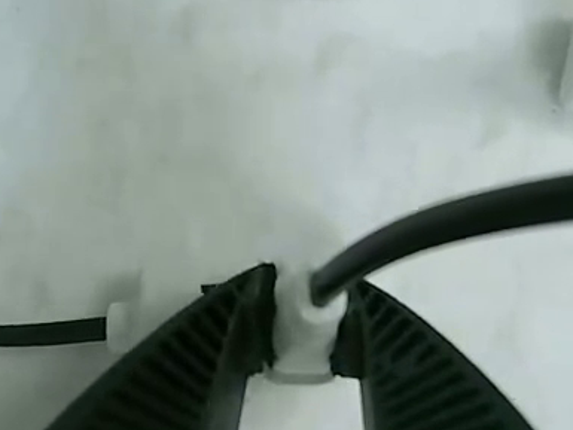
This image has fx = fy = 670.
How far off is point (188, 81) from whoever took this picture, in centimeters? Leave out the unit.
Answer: 18.0
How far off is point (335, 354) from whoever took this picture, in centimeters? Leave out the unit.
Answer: 13.0
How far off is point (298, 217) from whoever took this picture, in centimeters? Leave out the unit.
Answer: 16.9
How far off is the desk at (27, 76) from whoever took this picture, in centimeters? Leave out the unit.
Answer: 18.1
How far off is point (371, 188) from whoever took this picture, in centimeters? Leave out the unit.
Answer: 17.0
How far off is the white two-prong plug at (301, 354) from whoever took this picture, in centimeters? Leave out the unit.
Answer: 13.0
